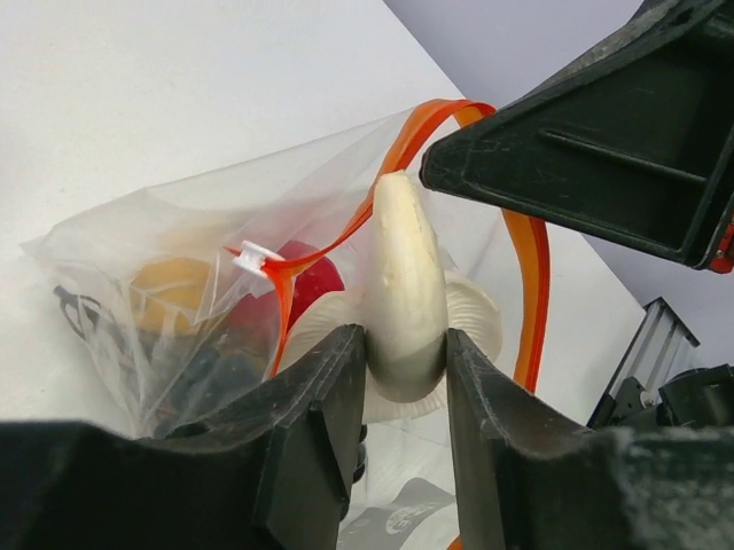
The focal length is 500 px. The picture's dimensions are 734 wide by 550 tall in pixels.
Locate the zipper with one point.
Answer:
[523,268]

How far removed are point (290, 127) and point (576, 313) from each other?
15.81 inches

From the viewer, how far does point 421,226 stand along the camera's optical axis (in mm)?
142

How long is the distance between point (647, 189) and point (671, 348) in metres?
0.638

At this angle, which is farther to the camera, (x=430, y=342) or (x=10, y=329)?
(x=10, y=329)

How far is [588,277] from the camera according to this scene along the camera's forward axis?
65.8cm

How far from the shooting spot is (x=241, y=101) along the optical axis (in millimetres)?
508

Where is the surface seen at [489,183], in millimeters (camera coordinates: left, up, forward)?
(-37, 27, 146)

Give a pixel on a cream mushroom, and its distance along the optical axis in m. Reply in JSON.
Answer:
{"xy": [404, 252], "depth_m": 0.136}

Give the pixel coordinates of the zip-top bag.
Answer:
(146,275)

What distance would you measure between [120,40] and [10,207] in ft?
0.681

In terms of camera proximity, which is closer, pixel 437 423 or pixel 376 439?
pixel 376 439

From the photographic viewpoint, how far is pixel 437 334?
0.452ft

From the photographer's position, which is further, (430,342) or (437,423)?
(437,423)

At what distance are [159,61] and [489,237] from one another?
38.6cm

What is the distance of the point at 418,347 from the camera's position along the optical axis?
0.136 m

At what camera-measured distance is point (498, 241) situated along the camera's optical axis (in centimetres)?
59.4

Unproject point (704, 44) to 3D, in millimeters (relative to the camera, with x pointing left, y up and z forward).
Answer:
(-93, 64, 127)

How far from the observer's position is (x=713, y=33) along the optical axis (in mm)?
125

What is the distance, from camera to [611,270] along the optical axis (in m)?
0.765
